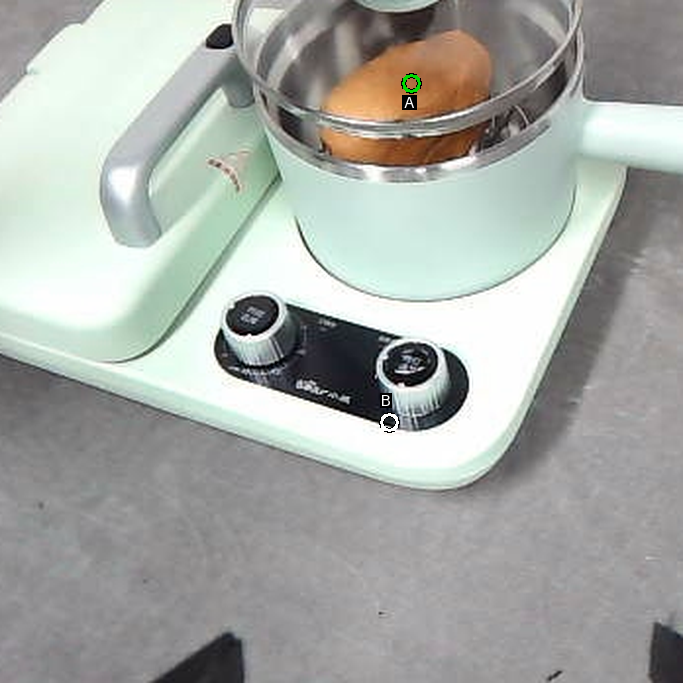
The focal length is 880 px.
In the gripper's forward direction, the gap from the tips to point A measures 34 cm.
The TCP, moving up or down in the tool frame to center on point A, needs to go 8 cm up.
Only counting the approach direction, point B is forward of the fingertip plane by 29 cm.
